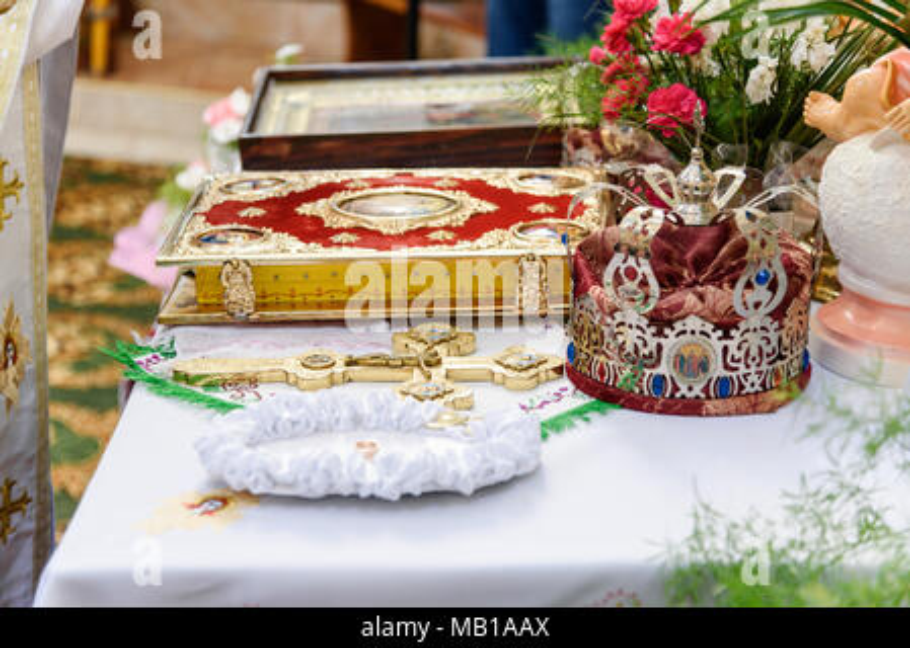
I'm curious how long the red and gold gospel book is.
That's around 0.39 m.
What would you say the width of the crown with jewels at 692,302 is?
About 0.19 m, judging by the image.
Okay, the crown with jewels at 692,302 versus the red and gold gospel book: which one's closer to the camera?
The crown with jewels.
